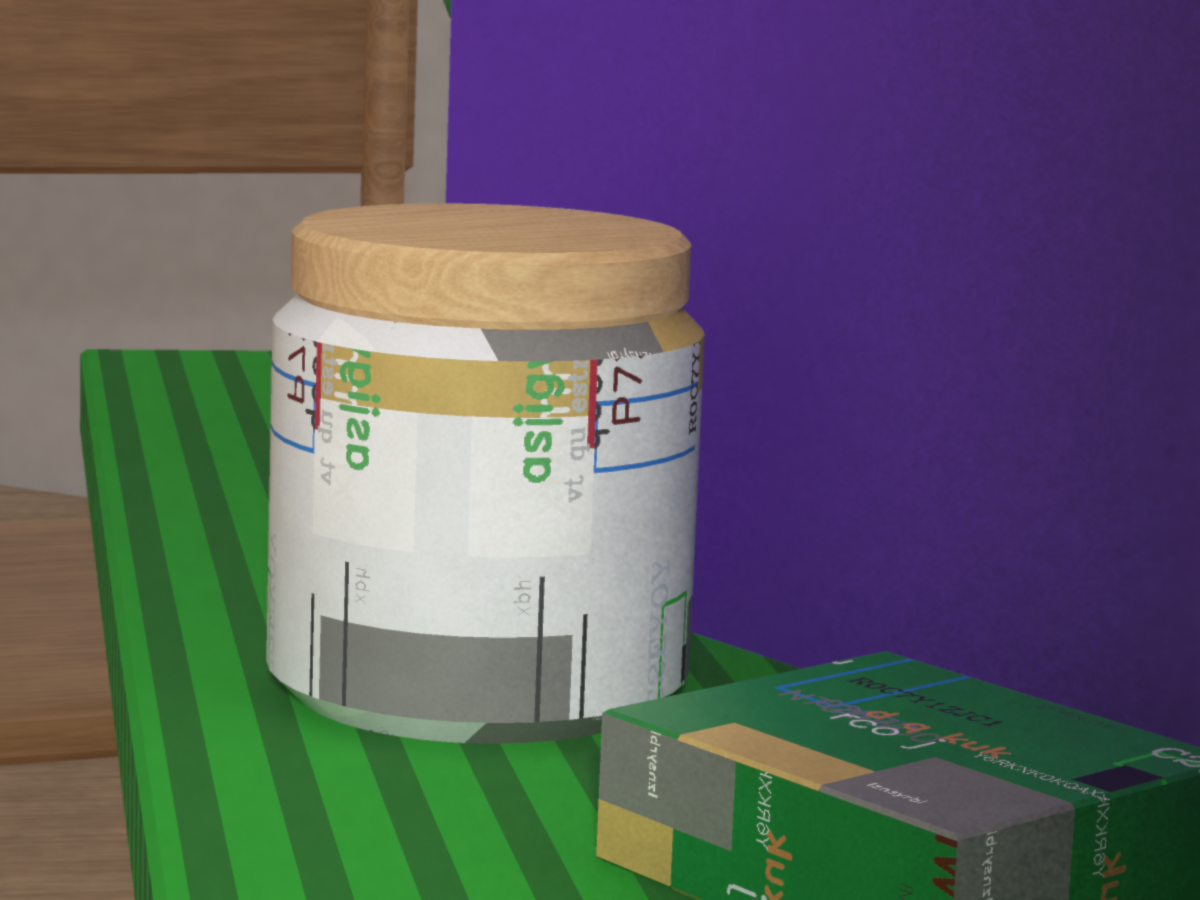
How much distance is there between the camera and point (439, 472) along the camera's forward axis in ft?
1.896

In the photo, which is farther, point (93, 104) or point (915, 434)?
point (93, 104)

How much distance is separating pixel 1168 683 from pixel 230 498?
30.6cm

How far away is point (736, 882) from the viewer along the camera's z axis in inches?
19.75

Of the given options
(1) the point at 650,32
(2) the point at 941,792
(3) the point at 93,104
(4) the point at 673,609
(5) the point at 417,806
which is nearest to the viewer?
(2) the point at 941,792

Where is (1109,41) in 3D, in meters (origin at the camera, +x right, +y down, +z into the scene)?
(0.097, -0.078, 0.576)

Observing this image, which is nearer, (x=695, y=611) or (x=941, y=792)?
(x=941, y=792)

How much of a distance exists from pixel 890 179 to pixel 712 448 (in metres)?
0.082

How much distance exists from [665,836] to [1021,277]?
0.149m

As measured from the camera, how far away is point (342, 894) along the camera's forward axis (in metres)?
0.507

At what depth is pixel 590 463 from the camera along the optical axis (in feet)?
1.912

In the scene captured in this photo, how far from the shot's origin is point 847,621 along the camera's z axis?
646 millimetres

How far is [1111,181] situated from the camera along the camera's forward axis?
57.9cm

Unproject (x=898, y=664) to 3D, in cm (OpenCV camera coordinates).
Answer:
(5.5, 4.0, 55.9)

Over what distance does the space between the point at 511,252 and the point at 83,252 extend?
3.522m

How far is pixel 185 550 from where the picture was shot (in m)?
0.743

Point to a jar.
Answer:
(483,469)

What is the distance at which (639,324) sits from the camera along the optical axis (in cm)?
59.1
